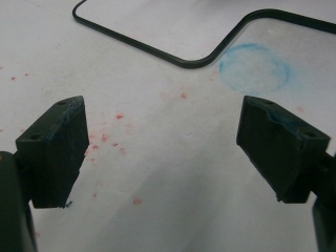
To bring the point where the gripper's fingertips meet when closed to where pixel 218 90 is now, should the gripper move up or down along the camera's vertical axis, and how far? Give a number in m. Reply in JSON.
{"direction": "up", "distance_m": 0.019}

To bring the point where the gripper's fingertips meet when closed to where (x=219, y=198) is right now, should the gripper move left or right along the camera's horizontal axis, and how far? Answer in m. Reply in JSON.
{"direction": "right", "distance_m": 0.029}

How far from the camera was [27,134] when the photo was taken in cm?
7.3

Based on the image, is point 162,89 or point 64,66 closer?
point 162,89

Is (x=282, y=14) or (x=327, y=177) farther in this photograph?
(x=282, y=14)

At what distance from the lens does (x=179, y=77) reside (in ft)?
0.542

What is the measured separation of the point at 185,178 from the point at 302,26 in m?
0.148

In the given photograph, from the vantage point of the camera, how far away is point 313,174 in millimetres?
78

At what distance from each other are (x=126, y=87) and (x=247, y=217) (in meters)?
0.113

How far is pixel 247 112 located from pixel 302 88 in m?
0.073

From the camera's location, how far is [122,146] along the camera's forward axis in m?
0.140

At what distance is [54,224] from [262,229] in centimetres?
10.6

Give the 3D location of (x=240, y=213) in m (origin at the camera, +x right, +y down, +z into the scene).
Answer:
(0.036, 0.043, 0.114)

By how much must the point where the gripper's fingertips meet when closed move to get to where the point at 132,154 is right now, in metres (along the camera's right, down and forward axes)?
(-0.018, 0.022, 0.029)

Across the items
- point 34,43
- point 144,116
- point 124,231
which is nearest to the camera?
point 124,231

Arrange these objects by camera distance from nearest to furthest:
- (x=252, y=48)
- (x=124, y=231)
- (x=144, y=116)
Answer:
(x=124, y=231), (x=144, y=116), (x=252, y=48)

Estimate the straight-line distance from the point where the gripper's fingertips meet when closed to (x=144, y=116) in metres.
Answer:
0.045

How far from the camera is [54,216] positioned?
0.121 m

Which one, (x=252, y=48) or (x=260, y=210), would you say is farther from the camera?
(x=252, y=48)

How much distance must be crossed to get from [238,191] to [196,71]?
8.8 cm

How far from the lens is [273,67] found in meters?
0.161

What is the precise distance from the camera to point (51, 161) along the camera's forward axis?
0.237 feet

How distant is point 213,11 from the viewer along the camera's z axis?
0.638 feet

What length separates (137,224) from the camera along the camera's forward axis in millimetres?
116

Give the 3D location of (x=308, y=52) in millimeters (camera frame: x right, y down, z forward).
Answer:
(97, -51, 165)

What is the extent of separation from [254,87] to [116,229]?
0.120m

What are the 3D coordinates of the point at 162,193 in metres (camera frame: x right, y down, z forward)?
(-0.003, 0.036, 0.123)
